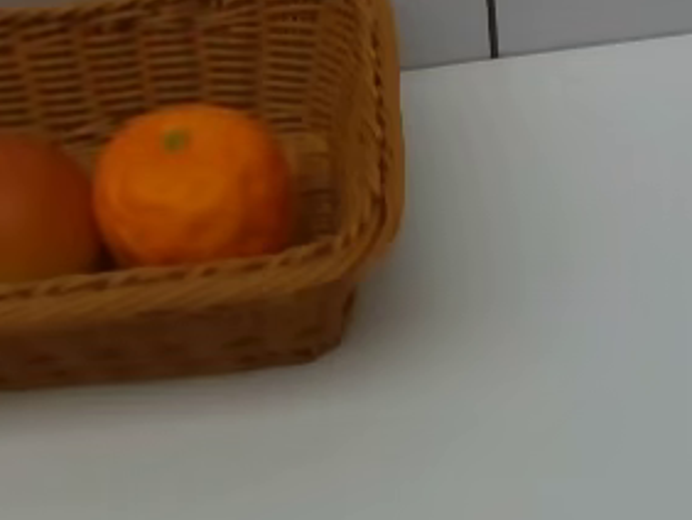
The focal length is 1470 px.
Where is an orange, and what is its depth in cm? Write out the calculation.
Position in the image: (192, 175)
Endpoints: (94, 185), (293, 185)
Apparent size = 293 - 94 = 199 px
Actual size: about 7.5 cm
Distance = focal length * actual size / apparent size = 1470 * 7.5 / 199 = 55.4 cm
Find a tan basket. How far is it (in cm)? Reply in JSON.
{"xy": [295, 45], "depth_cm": 64.7}
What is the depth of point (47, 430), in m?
0.55
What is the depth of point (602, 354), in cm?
54.7
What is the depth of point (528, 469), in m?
0.51
